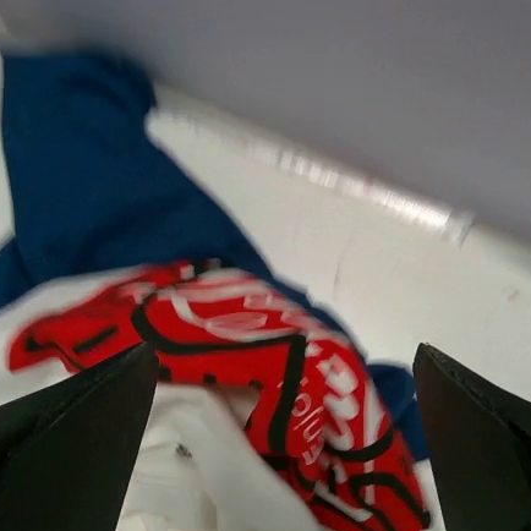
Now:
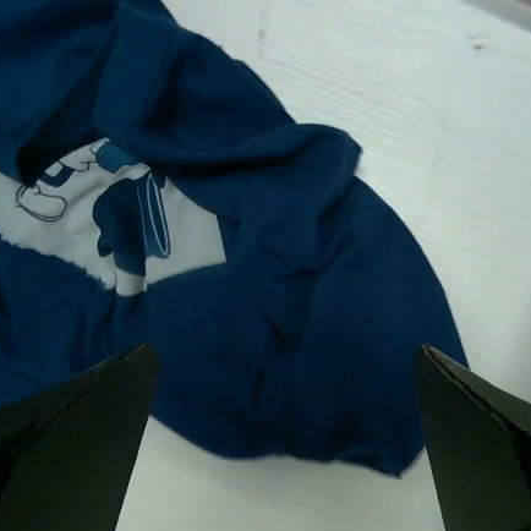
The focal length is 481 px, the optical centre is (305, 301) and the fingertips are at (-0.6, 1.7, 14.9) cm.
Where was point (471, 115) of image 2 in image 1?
[508, 349]
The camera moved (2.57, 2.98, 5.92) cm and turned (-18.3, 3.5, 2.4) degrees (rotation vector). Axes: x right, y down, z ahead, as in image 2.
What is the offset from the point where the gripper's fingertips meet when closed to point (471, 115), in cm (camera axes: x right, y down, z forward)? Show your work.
In image 1: (508, 349)
Lens distortion: small
Corrected for the turn = (508, 349) rotated by (18.3, -3.5, -2.4) degrees = (477, 186)
Disparity in y = 186 - 115 = 71 px
Pixels from centre = 186 - 301 = -115 px
Depth = (focal length · move down - pixels from centre · move ahead) / disparity = (481 · 2.98 - (-115) · 5.92) / 71 = (1433.38 - (-680.8)) / 71 = 2114.18 / 71 = 29.8 cm
Right of the camera ≈ 10.4 cm
Down from the camera ≈ -11.6 cm
Offset = (right, down, depth) - fingertips = (10.4, -11.6, 29.8) - (-0.6, 1.7, 14.9) = (11.0, -13.3, 14.9) cm
Would the fingertips close on that exact spot? no
